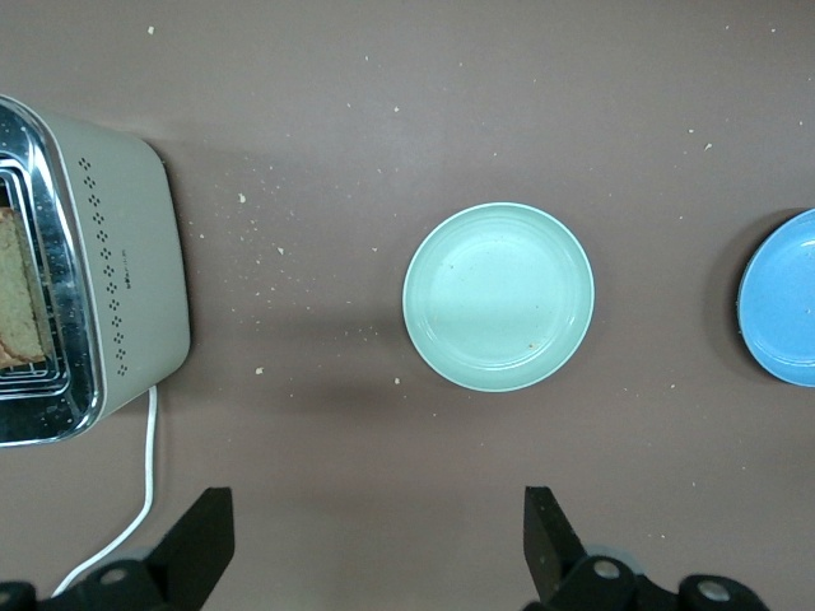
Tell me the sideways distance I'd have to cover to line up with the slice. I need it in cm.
Approximately 24.9 cm to the left.

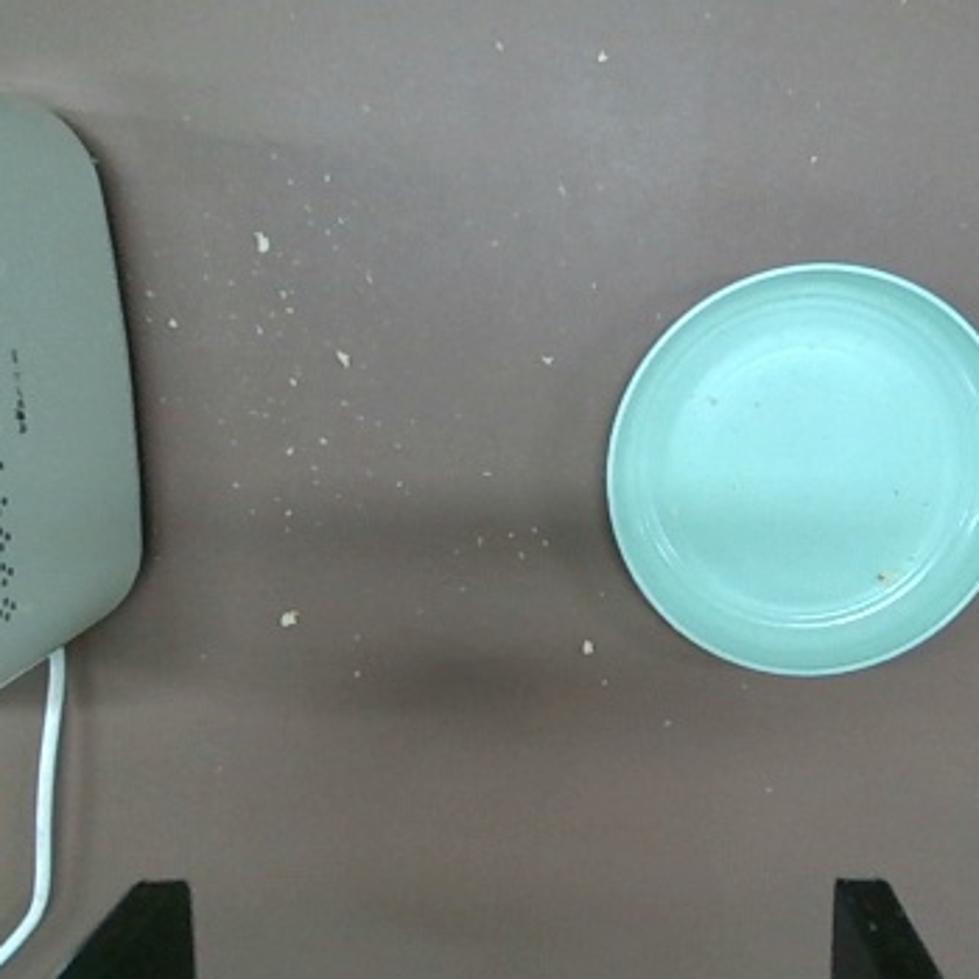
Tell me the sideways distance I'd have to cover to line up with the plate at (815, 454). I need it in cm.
Approximately 12.2 cm to the right.

